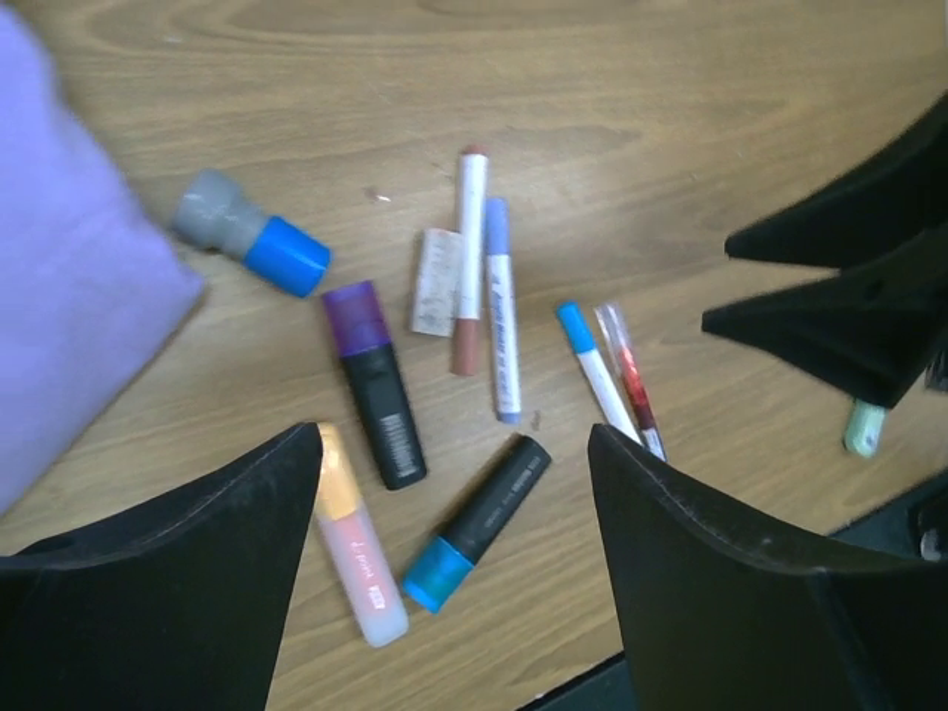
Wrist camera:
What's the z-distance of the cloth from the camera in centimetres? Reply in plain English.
It's roughly 21.5 cm from the lens.
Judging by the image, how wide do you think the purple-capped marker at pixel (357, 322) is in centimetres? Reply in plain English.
I'd put it at 2.4 cm.
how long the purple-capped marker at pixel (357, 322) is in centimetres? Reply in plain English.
It's about 10.4 cm long.
